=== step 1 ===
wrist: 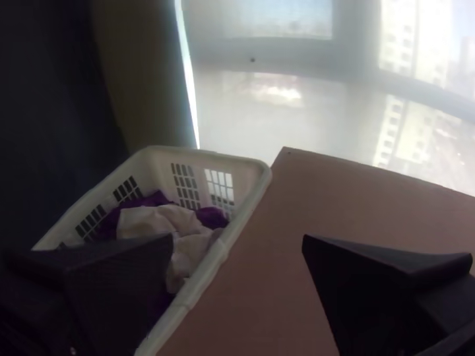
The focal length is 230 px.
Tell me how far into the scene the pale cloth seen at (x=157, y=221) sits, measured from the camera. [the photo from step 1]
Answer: ~0.400 metres
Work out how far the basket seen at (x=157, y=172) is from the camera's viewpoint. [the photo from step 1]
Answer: ~0.629 metres
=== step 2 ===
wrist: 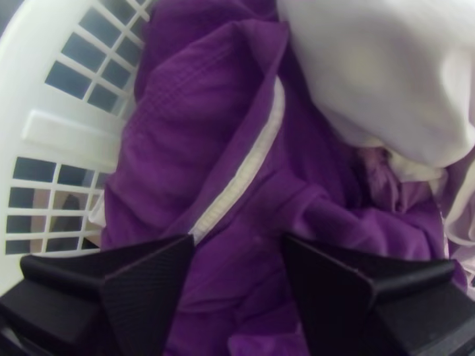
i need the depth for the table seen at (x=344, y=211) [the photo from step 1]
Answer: ~0.373 metres
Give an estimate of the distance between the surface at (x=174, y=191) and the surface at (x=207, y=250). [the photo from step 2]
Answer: ~0.030 metres
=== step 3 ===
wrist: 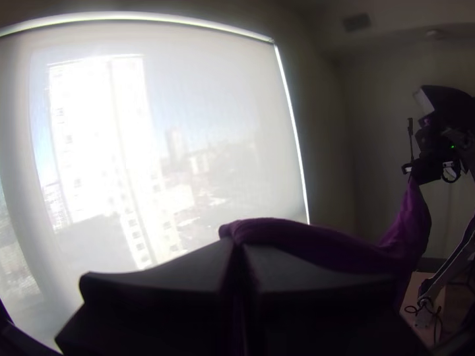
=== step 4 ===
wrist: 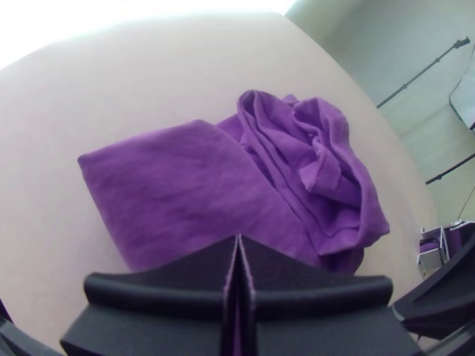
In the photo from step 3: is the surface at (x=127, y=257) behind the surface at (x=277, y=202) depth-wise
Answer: no
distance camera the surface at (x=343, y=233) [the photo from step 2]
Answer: ~0.083 metres
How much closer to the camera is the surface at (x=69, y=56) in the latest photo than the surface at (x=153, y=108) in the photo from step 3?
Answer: 0.589 metres
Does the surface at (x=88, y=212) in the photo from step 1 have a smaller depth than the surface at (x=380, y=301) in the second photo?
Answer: no
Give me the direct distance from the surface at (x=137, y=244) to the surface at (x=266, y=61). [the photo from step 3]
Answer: ~1.143 metres
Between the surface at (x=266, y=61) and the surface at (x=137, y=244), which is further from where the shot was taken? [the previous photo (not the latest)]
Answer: the surface at (x=266, y=61)
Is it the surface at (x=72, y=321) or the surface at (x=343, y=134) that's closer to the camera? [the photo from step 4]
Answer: the surface at (x=72, y=321)
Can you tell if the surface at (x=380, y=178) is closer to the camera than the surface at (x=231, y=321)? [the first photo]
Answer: no
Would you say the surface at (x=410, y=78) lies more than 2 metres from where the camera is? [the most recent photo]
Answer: no
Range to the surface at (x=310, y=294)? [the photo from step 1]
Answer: ~0.264 metres
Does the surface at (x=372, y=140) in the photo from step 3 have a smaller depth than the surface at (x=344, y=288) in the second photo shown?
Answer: no
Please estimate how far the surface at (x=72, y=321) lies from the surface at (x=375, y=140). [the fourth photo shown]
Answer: ~0.538 metres
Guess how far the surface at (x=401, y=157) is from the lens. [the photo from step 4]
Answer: ~0.469 metres
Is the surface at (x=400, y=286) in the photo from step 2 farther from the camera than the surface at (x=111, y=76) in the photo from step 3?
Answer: no
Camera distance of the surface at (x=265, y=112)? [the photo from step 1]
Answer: ~0.668 metres
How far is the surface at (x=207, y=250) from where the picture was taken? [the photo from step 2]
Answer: ~0.092 metres
